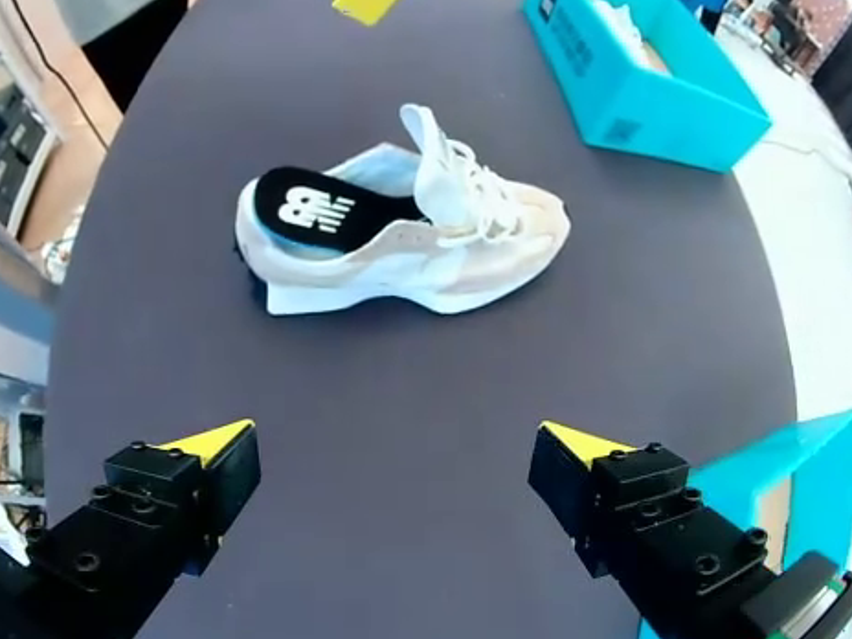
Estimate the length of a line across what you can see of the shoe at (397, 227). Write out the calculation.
Physical span ~ 22.0 cm
Edges: (264, 293), (502, 177)
Apparent span = sqrt((502 - 264)**2 + (293 - 177)**2) = 265 px
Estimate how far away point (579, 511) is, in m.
0.08
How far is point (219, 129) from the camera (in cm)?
41.6
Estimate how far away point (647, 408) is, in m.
0.32
